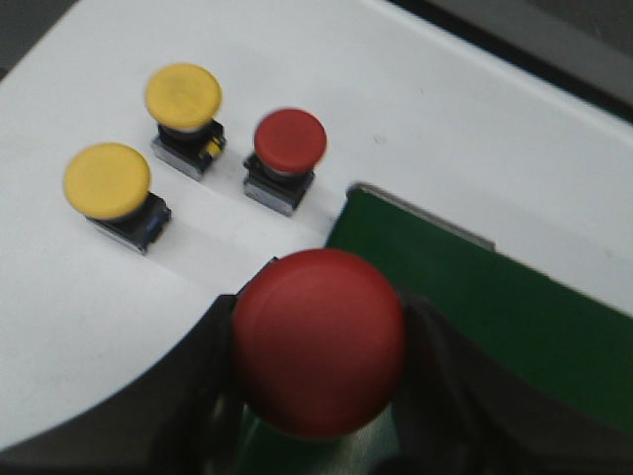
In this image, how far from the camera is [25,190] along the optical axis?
29.0 centimetres

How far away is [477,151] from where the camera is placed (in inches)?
13.83

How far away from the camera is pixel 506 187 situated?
346mm

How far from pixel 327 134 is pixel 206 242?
11.1 centimetres

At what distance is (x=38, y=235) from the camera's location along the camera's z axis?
0.283 m

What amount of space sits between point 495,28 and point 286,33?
0.159m

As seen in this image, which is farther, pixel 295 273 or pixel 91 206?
pixel 91 206

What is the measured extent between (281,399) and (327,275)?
0.027m

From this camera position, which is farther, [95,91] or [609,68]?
[609,68]

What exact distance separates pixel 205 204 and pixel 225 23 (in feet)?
0.454

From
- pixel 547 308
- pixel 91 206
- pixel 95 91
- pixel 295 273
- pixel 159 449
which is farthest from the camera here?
pixel 95 91

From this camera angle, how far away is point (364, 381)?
0.326 ft

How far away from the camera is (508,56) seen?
1.258ft

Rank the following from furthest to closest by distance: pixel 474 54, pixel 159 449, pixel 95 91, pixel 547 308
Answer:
pixel 474 54
pixel 95 91
pixel 547 308
pixel 159 449

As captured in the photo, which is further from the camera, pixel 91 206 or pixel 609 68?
pixel 609 68

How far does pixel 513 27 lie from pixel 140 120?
0.274 m

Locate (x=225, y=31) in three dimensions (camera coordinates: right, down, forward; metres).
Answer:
(-0.066, -0.131, 0.348)

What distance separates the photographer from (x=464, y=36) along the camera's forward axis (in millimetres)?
383

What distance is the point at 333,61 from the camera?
13.97 inches

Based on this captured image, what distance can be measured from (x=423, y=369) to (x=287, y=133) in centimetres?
16.9

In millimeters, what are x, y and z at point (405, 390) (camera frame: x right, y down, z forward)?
(20, 40, 110)

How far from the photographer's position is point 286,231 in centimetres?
30.7

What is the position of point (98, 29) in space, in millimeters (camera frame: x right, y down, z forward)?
(-148, -126, 332)
